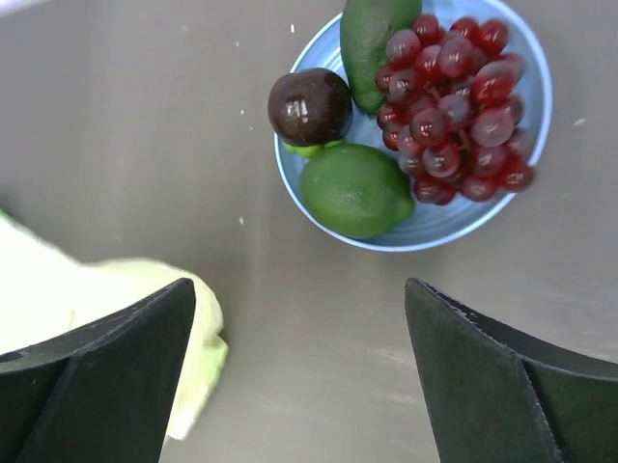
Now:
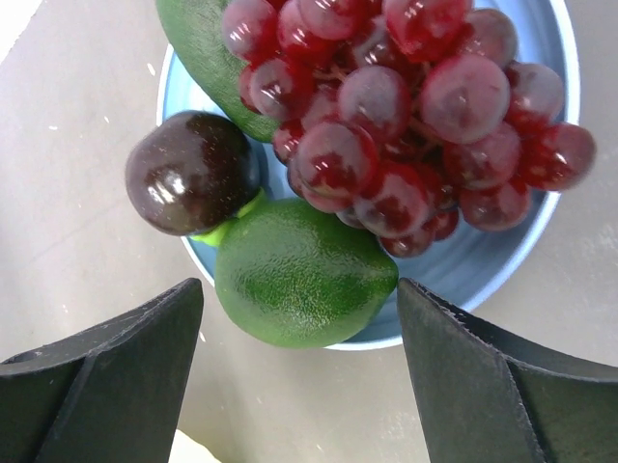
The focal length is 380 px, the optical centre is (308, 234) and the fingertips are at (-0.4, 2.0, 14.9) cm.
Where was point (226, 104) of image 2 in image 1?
[356, 77]
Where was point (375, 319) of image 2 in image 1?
[389, 231]
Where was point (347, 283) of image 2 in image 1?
[387, 201]
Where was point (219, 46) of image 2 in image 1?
[375, 46]
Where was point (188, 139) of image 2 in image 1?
[323, 86]
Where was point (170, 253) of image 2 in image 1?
[244, 154]
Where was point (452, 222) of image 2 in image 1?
[452, 196]
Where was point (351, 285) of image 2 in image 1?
[389, 203]
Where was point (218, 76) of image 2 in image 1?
[364, 60]
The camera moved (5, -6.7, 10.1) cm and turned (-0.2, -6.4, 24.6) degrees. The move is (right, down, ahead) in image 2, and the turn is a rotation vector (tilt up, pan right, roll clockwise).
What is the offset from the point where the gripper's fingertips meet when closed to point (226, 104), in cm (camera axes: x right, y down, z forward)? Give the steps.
Same point in image 1: (356, 77)
Lens distortion: small
Corrected for the turn = (356, 77) rotated by (0.2, 6.4, -24.6) degrees = (327, 59)
Disparity in x = 327 - 226 = 101 px
Pixels from centre = 327 - 308 = 19 px
Depth = (focal length × move right - pixels from centre × move ahead) / disparity = (380 × 5 - 19 × 10.1) / 101 = (1900 - 191.9) / 101 = 1708.1 / 101 = 16.9 cm
Right of the camera = (x - centre x) × depth / focal length = (226 - 308) × 16.9 / 380 = -3.6 cm
Down from the camera = (y - centre y) × depth / focal length = (104 - 234) × 16.9 / 380 = -5.8 cm
From the fingertips = (right, down, depth) - fingertips = (-3.6, -5.8, 16.9) - (-0.4, 2.0, 14.9) = (-3.2, -7.8, 2.0) cm
If I closed now, would that point be between the fingertips? no
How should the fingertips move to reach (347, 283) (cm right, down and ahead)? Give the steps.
Same point in image 1: (387, 201)
Lens distortion: small
Corrected for the turn = (387, 201) rotated by (0.2, 6.4, -24.6) degrees = (409, 159)
Disparity in y = 159 - 283 = -124 px
Pixels from centre = 159 - 234 = -75 px
Depth = (focal length × move down - pixels from centre × move ahead) / disparity = (380 × (-6.7) - (-75) × 10.1) / (-124) = (-2546 - (-757.5)) / (-124) = -1788.5 / (-124) = 14.4 cm
Right of the camera = (x - centre x) × depth / focal length = (347 - 308) × 14.4 / 380 = 1.5 cm
Down from the camera = (y - centre y) × depth / focal length = (283 - 234) × 14.4 / 380 = 1.9 cm
From the fingertips = (right, down, depth) - fingertips = (1.5, 1.9, 14.4) - (-0.4, 2.0, 14.9) = (1.9, -0.1, -0.5) cm
If I closed now, would that point be between the fingertips? yes
